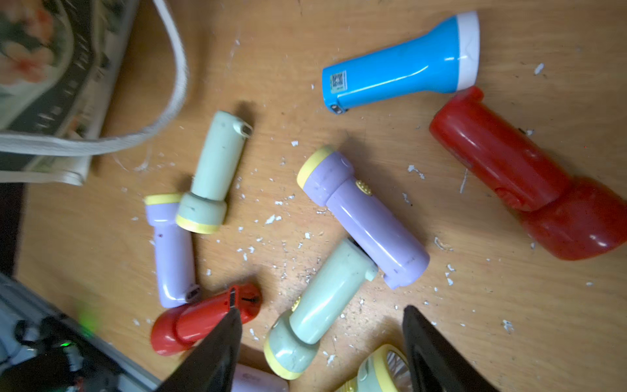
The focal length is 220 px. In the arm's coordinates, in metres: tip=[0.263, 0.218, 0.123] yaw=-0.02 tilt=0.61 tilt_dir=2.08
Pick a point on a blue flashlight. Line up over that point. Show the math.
Blue flashlight: at (400, 73)
Spot straight below the gripper: (356, 270)
Error right in the image ≈ 0.034 m
Error up in the image ≈ 0.143 m
Image right, in the arm's axes = (cos(yaw), sin(yaw)) = (cos(-0.02), sin(-0.02)) = (1.000, -0.020)
Image up, in the arm's axes = (-sin(yaw), cos(yaw)) = (0.020, 1.000)
Move = error right × image right + error up × image up = 0.034 × (1.000, -0.020) + 0.143 × (0.020, 1.000) = (0.037, 0.142) m
Goal = tip + move = (0.263, 0.218) + (0.037, 0.142) = (0.300, 0.360) m
Distance to move = √(0.037² + 0.142²) = 0.147 m
Lined up to begin with (within 0.02 m)? 0.147 ≥ 0.02, so no
